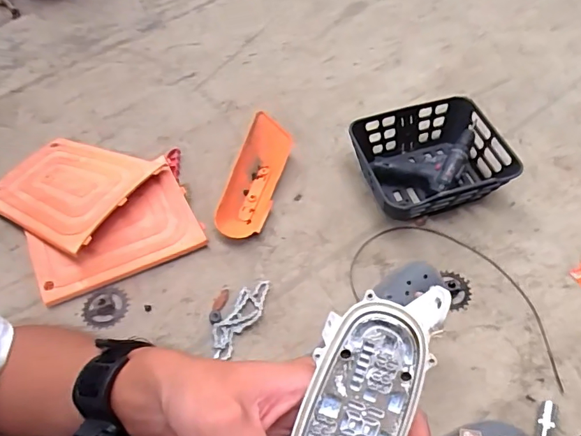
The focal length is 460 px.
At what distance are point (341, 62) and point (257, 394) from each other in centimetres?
123.7

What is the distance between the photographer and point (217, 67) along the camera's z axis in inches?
52.51

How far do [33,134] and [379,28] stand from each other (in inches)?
40.09

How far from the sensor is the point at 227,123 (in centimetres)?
119.8

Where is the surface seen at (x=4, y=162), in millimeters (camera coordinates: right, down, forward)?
(-695, -134, 1170)

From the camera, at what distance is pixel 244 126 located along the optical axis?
1.169 meters

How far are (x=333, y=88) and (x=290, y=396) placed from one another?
115.7 cm

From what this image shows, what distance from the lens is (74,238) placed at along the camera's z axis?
0.952 meters

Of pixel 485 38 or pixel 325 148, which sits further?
pixel 485 38

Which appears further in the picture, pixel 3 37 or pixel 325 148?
pixel 3 37

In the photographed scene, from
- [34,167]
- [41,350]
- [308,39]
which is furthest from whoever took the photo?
[308,39]

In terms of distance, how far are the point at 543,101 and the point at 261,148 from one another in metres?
0.790

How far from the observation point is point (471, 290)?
0.922m

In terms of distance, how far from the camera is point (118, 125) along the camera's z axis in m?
1.193

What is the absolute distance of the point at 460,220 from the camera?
101.9 centimetres

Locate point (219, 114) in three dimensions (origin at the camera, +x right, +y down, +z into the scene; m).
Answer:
(-0.189, -0.278, 1.251)

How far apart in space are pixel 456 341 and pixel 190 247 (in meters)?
0.565

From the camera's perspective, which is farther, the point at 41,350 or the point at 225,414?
the point at 41,350

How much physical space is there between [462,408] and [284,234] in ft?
1.616

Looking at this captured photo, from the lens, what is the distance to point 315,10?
1.469 metres

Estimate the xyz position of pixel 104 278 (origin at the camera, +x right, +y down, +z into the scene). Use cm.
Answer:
(-37.5, 12.4, 95.6)

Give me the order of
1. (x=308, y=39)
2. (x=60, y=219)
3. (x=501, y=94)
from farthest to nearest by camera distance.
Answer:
1. (x=308, y=39)
2. (x=501, y=94)
3. (x=60, y=219)

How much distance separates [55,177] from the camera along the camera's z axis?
42.71 inches
